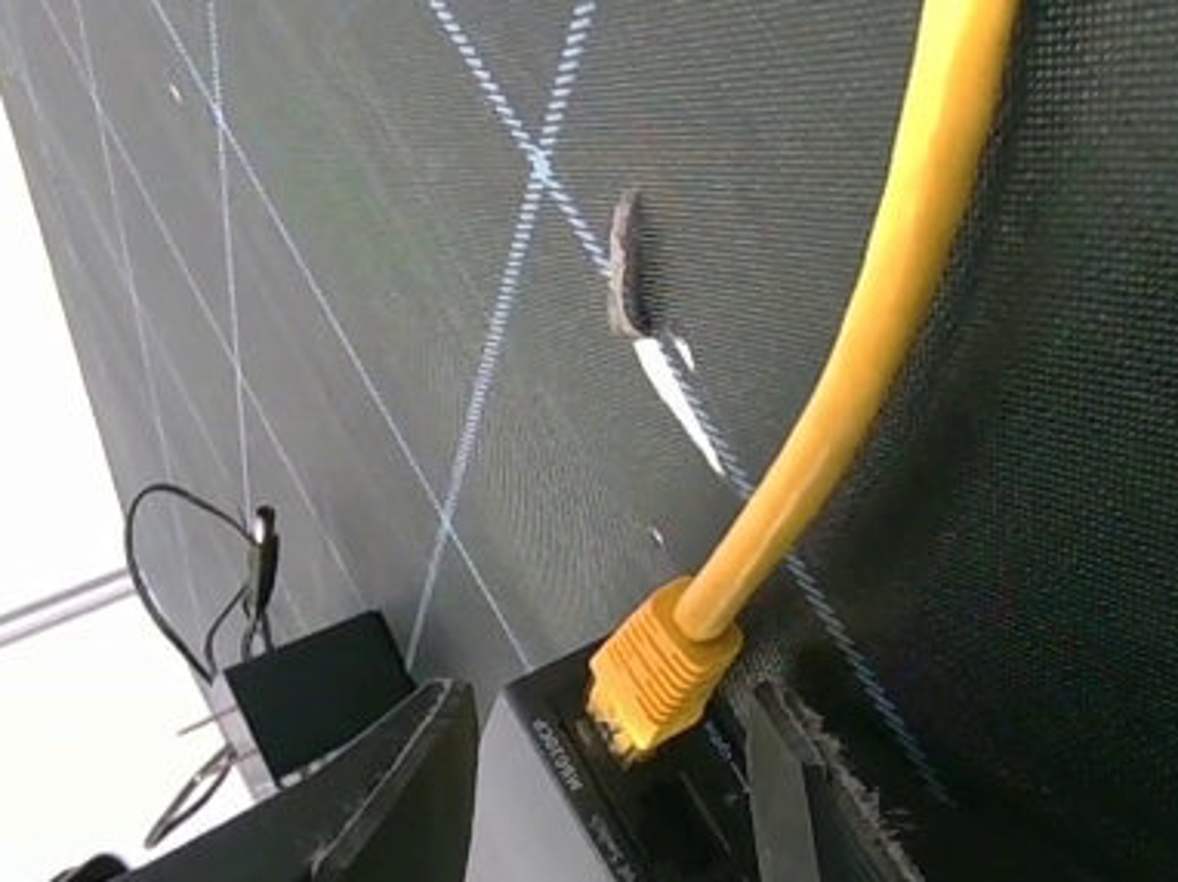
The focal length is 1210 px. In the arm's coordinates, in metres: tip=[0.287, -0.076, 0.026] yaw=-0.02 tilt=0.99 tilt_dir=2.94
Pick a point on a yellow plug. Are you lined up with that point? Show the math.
Yellow plug: at (658, 664)
Where the gripper would land if it went straight down: (616, 707)
Gap right in the picture ≈ 0.005 m
Gap up in the picture ≈ 0.009 m
Picture right, in the arm's axes = (cos(yaw), sin(yaw)) = (cos(-0.02), sin(-0.02)) = (1.000, -0.020)
Picture up, in the arm's axes = (-sin(yaw), cos(yaw)) = (0.020, 1.000)
Move = gap right × picture right + gap up × picture up = 0.005 × (1.000, -0.020) + 0.009 × (0.020, 1.000) = (0.005, 0.009) m
Target = tip + move = (0.287, -0.076) + (0.005, 0.009) = (0.292, -0.067) m
Distance to move = √(0.005² + 0.009²) = 0.010 m
Lined up (within 0.02 m)? 0.010 < 0.02, so yes
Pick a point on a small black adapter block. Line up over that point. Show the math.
Small black adapter block: at (309, 689)
Where the gripper would land if it went straight down: (616, 707)
Gap right in the picture ≈ -0.139 m
Gap up in the picture ≈ -0.119 m
Picture right, in the arm's axes = (cos(yaw), sin(yaw)) = (cos(-0.02), sin(-0.02)) = (1.000, -0.020)
Picture up, in the arm's axes = (-sin(yaw), cos(yaw)) = (0.020, 1.000)
Move = gap right × picture right + gap up × picture up = -0.139 × (1.000, -0.020) + (-0.119) × (0.020, 1.000) = (-0.141, -0.116) m
Target = tip + move = (0.287, -0.076) + (-0.141, -0.116) = (0.146, -0.192) m
Distance to move = √((-0.141)² + (-0.116)²) = 0.183 m
Lined up before moving (within 0.02 m)? 0.183 ≥ 0.02, so no
